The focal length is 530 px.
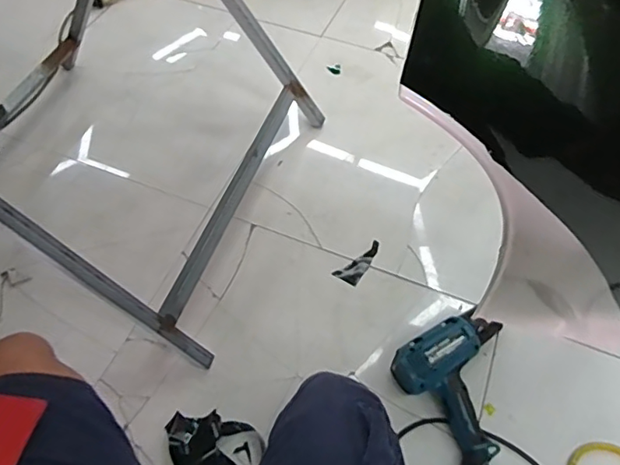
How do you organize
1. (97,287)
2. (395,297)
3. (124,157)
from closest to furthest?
(97,287) → (395,297) → (124,157)

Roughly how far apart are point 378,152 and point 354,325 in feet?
1.352

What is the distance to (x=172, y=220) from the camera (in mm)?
1057

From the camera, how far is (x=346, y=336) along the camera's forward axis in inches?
37.33

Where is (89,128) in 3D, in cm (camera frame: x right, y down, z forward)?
(-49.8, -23.8, 119.5)

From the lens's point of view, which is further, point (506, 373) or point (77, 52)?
point (77, 52)

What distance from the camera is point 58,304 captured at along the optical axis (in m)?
0.991

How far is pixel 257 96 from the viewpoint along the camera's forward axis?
4.014 feet

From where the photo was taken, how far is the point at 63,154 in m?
1.167

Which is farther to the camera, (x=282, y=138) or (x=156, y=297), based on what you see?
(x=282, y=138)

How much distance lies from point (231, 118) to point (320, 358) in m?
0.580

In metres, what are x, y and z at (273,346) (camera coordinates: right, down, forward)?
(-0.062, 0.195, 0.941)

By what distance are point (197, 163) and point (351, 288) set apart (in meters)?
0.424

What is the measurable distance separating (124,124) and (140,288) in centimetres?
42.0

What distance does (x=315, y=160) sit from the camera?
3.736 feet

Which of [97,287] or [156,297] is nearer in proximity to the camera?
[97,287]

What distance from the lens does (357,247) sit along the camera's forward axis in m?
1.036

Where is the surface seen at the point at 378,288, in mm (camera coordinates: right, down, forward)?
(130, 103, 1000)

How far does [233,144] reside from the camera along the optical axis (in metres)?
1.142

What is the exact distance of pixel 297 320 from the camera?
37.94 inches

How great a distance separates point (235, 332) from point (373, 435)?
1.152 feet

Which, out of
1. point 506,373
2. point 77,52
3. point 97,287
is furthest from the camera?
point 77,52

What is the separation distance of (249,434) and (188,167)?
1.792ft
